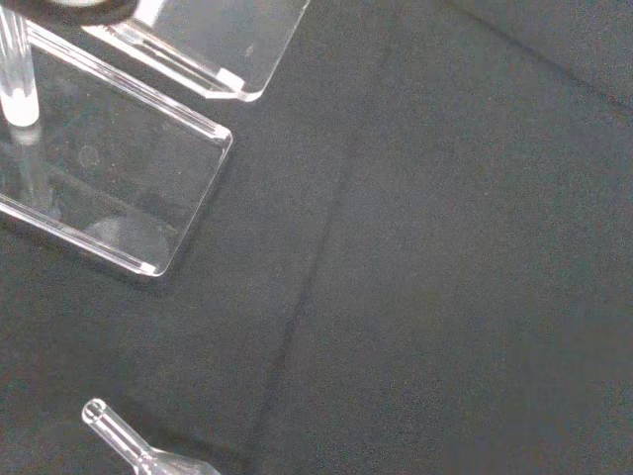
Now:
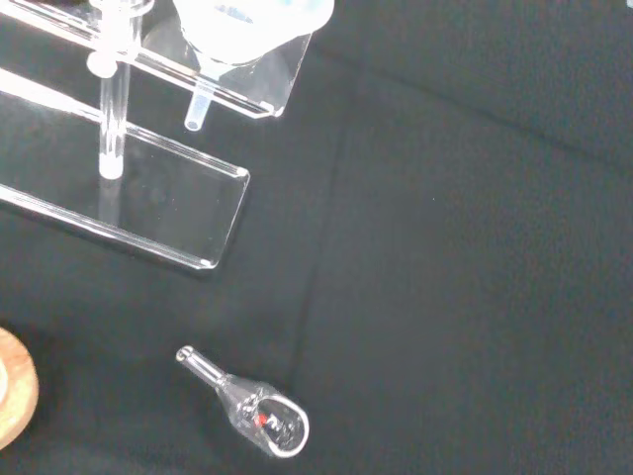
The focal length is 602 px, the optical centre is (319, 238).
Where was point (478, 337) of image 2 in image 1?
[518, 400]
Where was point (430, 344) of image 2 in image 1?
[453, 407]
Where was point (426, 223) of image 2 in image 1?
[472, 229]
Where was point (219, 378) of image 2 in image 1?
[139, 453]
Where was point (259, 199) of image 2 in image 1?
[242, 175]
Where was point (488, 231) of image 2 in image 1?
[552, 247]
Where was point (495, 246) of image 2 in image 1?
[558, 270]
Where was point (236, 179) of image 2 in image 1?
[213, 142]
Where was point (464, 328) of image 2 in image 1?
[501, 385]
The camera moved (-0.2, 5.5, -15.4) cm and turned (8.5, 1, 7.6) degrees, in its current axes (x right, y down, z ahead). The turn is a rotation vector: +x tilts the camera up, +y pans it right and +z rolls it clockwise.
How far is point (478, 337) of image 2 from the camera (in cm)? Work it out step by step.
Match in image 1: (518, 400)
Lens distortion: small
With the camera's turn undone = (518, 400) rotated by (-8.5, -1, -7.6) degrees = (543, 470)
Shift in y = 470 − 337 = 133 px
Pixels from centre = 470 − 238 = 232 px
Depth = (focal length × move down − pixels from centre × move ahead) ÷ shift = (602 × 5.5 − 232 × (-15.4)) ÷ 133 = (3311 − (-3572.8)) ÷ 133 = 6883.8 ÷ 133 = 51.8 cm
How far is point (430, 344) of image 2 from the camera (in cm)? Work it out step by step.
Match in image 1: (453, 407)
Lens distortion: small
With the camera's turn undone = (453, 407) rotated by (-8.5, -1, -7.6) degrees = (477, 487)
Shift in y = 487 − 344 = 143 px
Pixels from centre = 487 − 238 = 249 px
Depth = (focal length × move down − pixels from centre × move ahead) ÷ shift = (602 × 5.5 − 249 × (-15.4)) ÷ 143 = (3311 − (-3834.6)) ÷ 143 = 7145.6 ÷ 143 = 50.0 cm
